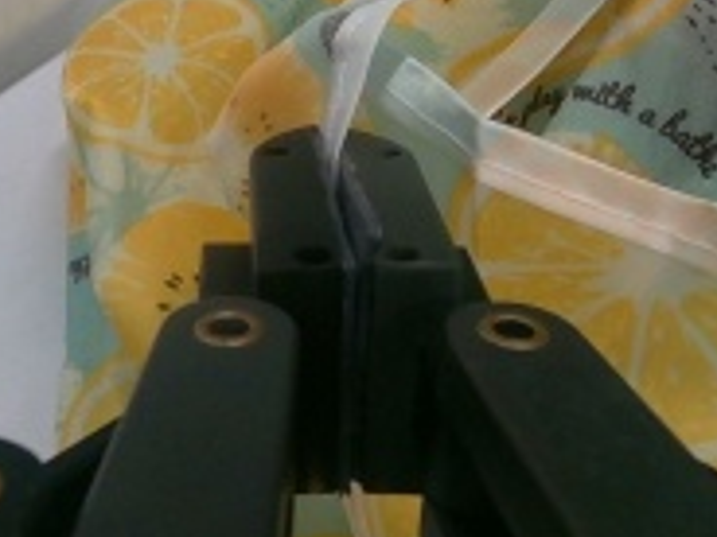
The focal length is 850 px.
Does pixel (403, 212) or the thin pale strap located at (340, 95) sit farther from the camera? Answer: the thin pale strap located at (340, 95)
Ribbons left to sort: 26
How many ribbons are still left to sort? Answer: 26 ribbons
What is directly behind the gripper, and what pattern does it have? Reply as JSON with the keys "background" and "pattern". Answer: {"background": "fabric", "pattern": "citrus fruit"}
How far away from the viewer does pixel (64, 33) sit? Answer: about 215 millimetres
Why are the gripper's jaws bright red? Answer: They aren't red; they're black.
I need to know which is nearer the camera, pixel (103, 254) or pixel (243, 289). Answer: pixel (243, 289)
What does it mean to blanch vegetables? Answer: Boil them briefly, then cool them in ice water.
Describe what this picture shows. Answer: A black gripper is closed on a thin pale ribbon, above fabric printed with yellow citrus fruit and some writing.
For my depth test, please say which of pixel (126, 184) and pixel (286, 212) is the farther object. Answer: pixel (126, 184)
